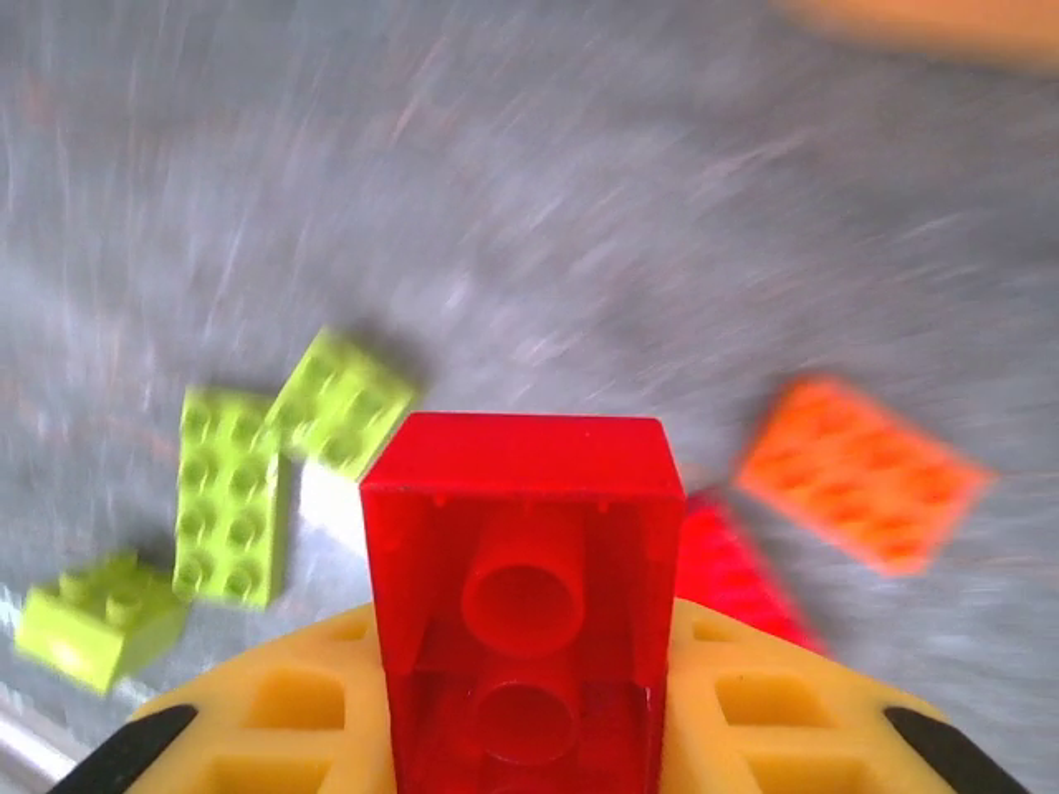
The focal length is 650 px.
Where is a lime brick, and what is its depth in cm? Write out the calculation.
Location: (96, 624)
Opposite edges: (66, 573), (132, 672)
Apparent size = √((132 - 66)² + (672 - 573)²) = 119 px
True size ≈ 3.5 cm
Depth = focal length · true size / apparent size = 650 · 3.5 / 119 = 19.1 cm
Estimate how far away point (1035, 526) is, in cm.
17.5
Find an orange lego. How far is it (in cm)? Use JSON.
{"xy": [836, 462], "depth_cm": 16.2}
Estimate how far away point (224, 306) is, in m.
0.200
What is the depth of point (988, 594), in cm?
17.9
